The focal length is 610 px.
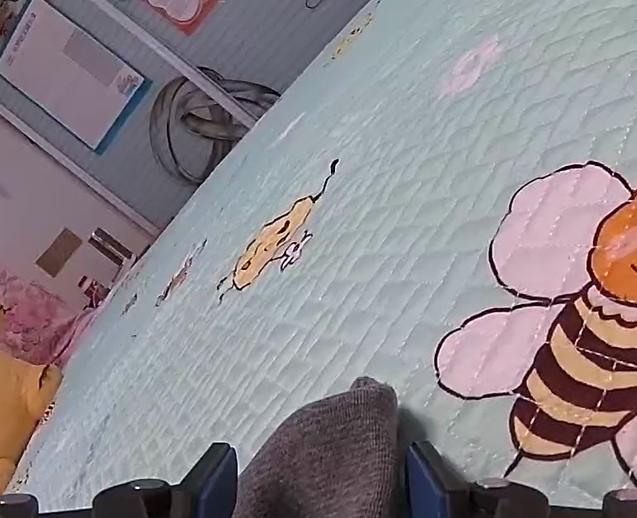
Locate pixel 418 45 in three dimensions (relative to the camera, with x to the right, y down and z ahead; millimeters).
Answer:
(83, -181, 494)

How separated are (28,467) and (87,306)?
108.4 cm

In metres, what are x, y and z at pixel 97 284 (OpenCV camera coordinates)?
(-0.751, 0.078, 2.011)

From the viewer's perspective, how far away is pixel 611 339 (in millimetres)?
126

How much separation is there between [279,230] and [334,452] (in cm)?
33.7

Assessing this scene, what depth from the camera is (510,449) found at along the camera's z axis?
0.131 metres

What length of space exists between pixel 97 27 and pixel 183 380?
2.032 meters

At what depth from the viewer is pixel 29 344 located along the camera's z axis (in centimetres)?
153.5

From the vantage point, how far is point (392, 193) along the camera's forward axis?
315mm

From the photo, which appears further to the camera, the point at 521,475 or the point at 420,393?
the point at 420,393

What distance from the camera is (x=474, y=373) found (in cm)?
16.2

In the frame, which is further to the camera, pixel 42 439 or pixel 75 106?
pixel 75 106

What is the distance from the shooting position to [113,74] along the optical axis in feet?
7.119

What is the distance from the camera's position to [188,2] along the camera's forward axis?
1.986m

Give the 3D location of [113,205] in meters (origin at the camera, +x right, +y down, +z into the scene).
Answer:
(-0.856, -0.234, 2.487)

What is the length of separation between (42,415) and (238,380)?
1.081m

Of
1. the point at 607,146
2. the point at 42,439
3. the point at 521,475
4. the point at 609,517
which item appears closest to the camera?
the point at 609,517

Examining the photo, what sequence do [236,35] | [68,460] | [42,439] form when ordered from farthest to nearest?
[236,35], [42,439], [68,460]

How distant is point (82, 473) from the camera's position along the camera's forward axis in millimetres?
511

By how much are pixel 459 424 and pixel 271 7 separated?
2025 millimetres

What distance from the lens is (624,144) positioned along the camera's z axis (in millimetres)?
169

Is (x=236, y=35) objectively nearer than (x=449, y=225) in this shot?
No

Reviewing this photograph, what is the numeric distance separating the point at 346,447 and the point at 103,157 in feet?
8.025
